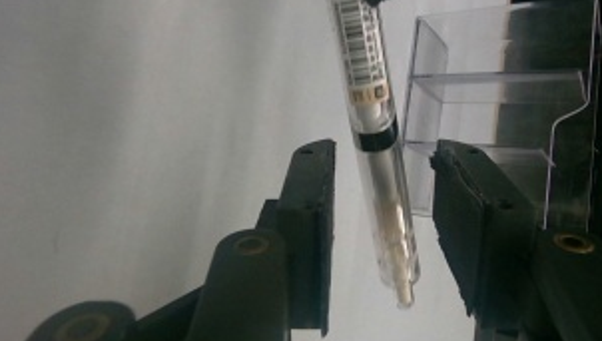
<question>Tell me the distance from the viewpoint to the barcode label at 357,24.
(A) 0.076 m
(B) 0.138 m</question>
<answer>(A)</answer>
<question>Estimate the distance between the camera and the spot at 463,0.
(A) 0.576 m
(B) 0.997 m
(C) 0.333 m
(D) 1.726 m</question>
<answer>(C)</answer>
<question>Can you measure the spot at 178,20 to the barcode label at 357,24?
(A) 0.139 m
(B) 0.250 m
(C) 0.078 m
(D) 0.448 m</question>
<answer>(C)</answer>
<question>For this image, determine the depth of the spot at 471,290.
(A) 0.076 m
(B) 0.133 m
(C) 0.044 m
(D) 0.025 m</question>
<answer>(A)</answer>
<question>Which is farther away in this picture, the spot at 357,260 or the spot at 182,156?
(A) the spot at 357,260
(B) the spot at 182,156</question>
<answer>(A)</answer>
<question>I need to know: is the spot at 110,284 over 0.19 m from the camera?
(A) Yes
(B) No</question>
<answer>(B)</answer>
<question>Do you think the spot at 178,20 or the spot at 599,270 is closer to the camera?
(A) the spot at 178,20
(B) the spot at 599,270</question>
<answer>(B)</answer>
<question>Tell me the distance between the spot at 463,0 and the spot at 357,260.
(A) 0.120 m
(B) 0.235 m
(C) 0.061 m</question>
<answer>(B)</answer>
